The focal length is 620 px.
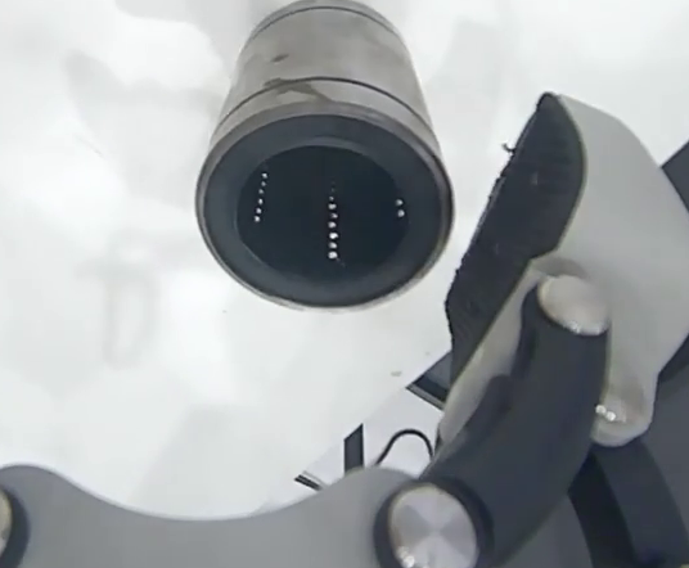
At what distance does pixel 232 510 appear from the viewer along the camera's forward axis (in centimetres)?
32.0

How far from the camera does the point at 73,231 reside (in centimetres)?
21.2

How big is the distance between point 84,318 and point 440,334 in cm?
13.6

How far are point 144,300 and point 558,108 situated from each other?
17.5 centimetres

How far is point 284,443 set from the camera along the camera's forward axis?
0.285 m

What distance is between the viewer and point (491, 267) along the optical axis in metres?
0.101

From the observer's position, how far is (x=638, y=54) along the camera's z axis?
0.168 metres

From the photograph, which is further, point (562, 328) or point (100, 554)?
point (562, 328)

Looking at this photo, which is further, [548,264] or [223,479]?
[223,479]

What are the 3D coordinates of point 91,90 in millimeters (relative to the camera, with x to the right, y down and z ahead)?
(-79, -57, 174)

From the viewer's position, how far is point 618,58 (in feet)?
0.554

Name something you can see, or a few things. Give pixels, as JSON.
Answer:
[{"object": "metal cylinder", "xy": [327, 179]}]

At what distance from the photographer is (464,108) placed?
0.179m

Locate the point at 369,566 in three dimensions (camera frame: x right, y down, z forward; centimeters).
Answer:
(0.2, 2.6, 6.6)

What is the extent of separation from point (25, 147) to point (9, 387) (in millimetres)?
130

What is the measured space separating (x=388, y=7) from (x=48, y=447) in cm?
25.8

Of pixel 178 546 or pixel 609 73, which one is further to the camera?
pixel 609 73

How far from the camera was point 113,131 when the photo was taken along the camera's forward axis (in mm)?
184
